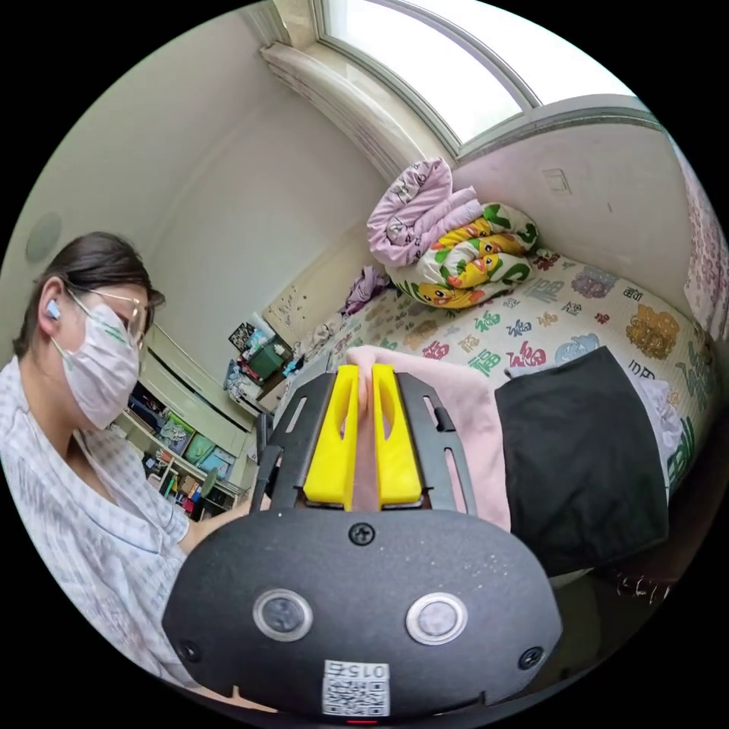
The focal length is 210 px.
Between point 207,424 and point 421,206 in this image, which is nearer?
point 421,206

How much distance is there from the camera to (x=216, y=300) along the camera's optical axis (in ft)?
7.081

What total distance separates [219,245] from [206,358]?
5.156 ft

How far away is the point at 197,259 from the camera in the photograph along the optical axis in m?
1.848

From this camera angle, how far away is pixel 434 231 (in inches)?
36.65

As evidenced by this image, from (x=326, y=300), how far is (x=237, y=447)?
2.328 metres

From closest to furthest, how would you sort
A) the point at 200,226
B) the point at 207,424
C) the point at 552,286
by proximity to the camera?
the point at 552,286, the point at 200,226, the point at 207,424

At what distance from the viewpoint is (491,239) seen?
0.867 meters

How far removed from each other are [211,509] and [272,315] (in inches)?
105.71

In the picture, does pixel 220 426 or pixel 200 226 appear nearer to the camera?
pixel 200 226

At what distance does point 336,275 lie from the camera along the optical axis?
211.9 cm

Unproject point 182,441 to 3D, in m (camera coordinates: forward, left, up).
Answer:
(1.980, 2.332, -0.902)

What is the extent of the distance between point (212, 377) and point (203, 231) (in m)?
2.021

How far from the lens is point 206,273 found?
1966 millimetres

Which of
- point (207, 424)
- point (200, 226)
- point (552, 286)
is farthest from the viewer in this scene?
point (207, 424)

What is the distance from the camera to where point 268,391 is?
224.2 cm

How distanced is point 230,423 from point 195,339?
129.9cm

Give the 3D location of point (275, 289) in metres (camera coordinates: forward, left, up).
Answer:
(2.194, 1.062, 0.909)

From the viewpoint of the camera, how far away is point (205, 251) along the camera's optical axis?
5.991 ft

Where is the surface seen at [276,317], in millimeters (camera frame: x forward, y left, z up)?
(2295, 1063, 600)

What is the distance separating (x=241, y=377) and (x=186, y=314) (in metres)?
1.222

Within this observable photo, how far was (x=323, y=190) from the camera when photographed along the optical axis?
168.2cm
